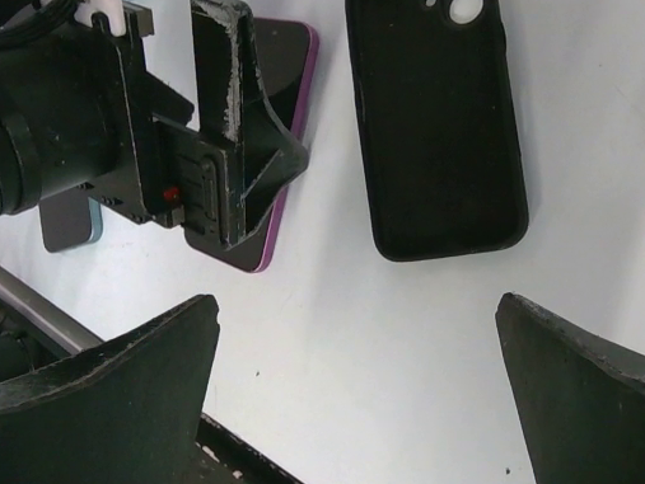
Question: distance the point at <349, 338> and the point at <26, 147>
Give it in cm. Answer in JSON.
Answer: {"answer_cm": 17.3}

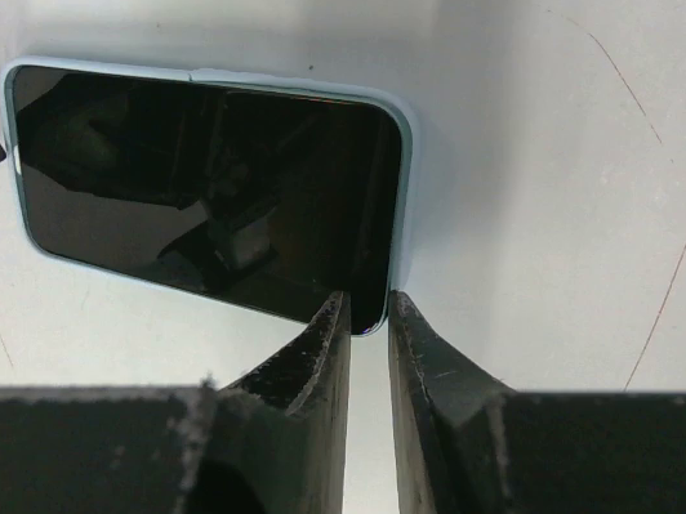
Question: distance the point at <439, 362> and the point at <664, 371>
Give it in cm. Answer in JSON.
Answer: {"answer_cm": 9.7}

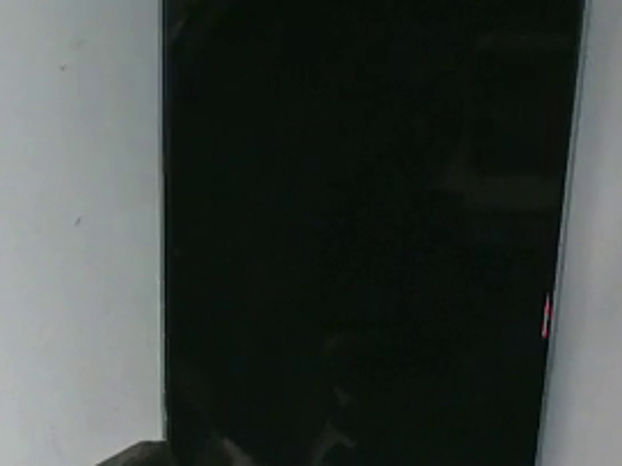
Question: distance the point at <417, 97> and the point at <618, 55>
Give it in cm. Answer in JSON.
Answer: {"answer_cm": 3.6}

